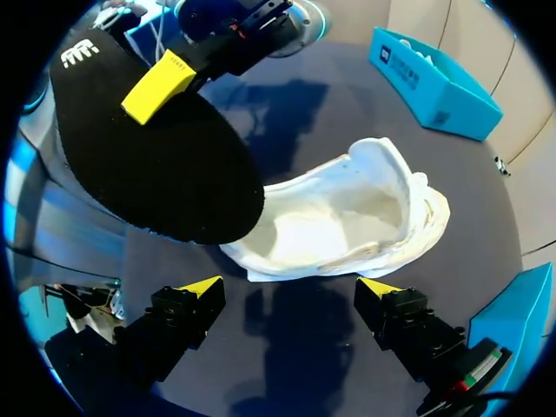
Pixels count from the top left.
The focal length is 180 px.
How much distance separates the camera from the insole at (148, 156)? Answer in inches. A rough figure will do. 3
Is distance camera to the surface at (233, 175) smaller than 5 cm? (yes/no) no
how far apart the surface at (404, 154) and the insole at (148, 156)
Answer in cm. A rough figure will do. 36
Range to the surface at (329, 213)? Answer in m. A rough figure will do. 0.19
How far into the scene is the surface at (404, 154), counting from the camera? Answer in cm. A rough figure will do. 27
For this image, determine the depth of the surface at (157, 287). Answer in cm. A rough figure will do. 22
